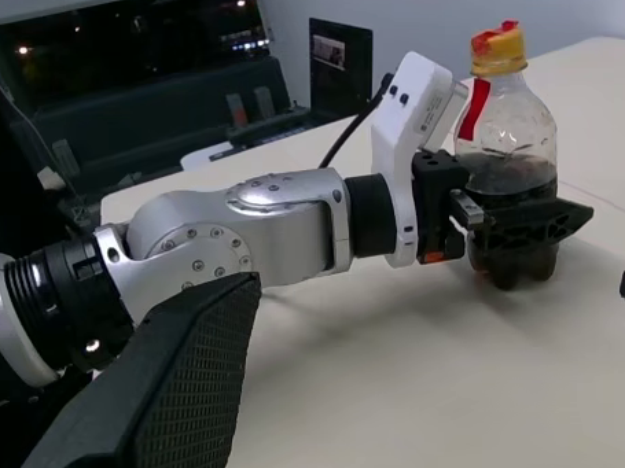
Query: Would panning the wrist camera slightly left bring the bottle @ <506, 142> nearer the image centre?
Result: No
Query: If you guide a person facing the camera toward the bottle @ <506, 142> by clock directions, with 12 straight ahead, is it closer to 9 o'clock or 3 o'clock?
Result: 9 o'clock
